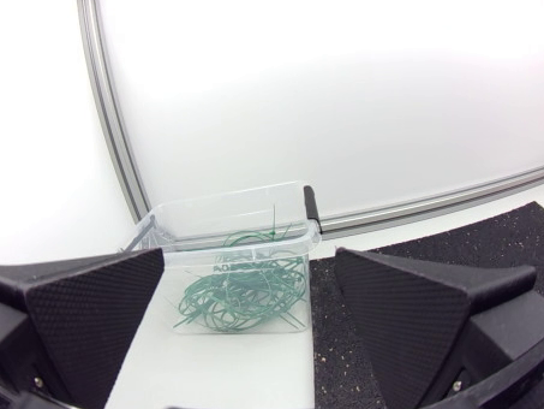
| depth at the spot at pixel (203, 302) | 0.36 m. |
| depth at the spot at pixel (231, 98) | 0.52 m. |
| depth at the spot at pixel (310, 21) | 0.44 m. |
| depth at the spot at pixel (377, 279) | 0.07 m. |
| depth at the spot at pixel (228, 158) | 0.57 m. |
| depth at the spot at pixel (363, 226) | 0.58 m. |
